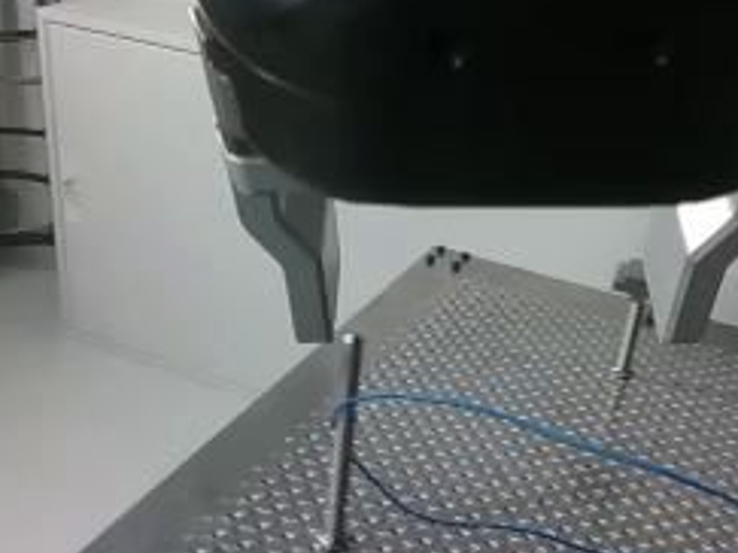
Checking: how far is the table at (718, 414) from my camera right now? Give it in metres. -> 0.770
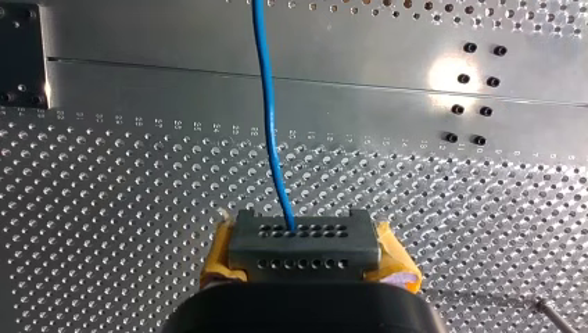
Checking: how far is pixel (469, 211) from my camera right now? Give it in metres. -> 0.468
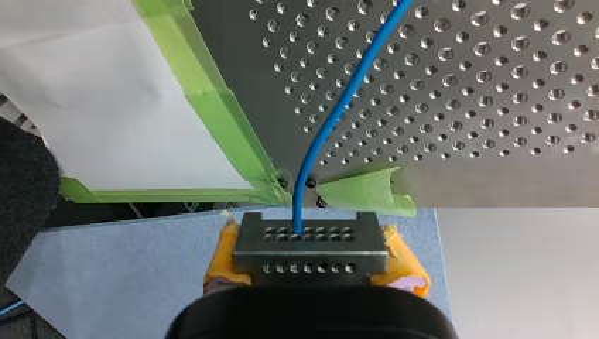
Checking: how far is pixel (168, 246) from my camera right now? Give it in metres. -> 0.514
